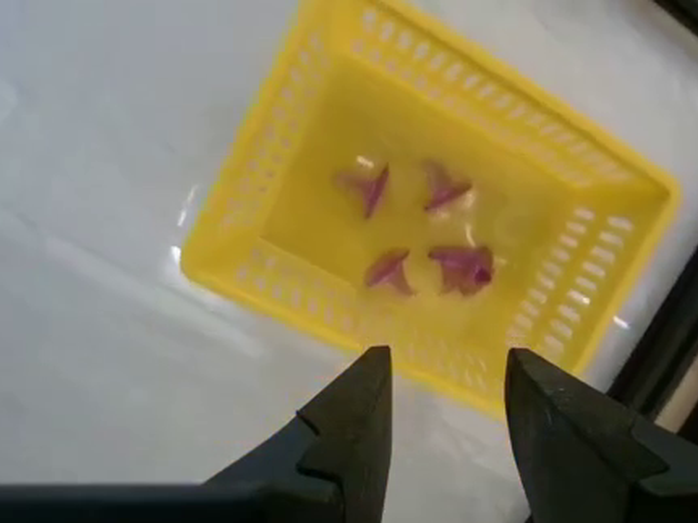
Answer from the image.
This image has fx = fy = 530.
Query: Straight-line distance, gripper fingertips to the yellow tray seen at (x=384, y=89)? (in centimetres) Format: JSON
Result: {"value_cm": 15.4}
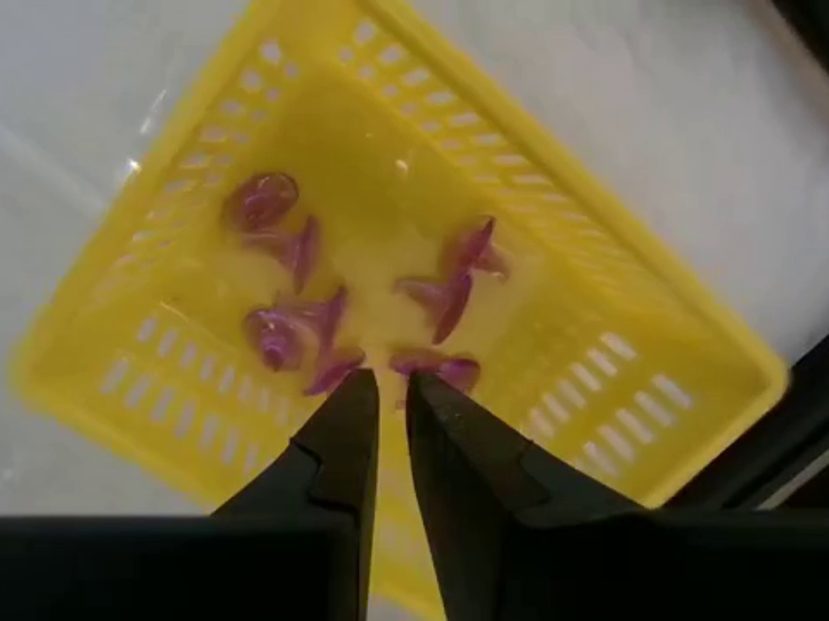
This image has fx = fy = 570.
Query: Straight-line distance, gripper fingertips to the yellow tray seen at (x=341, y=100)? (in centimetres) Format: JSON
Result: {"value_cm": 9.2}
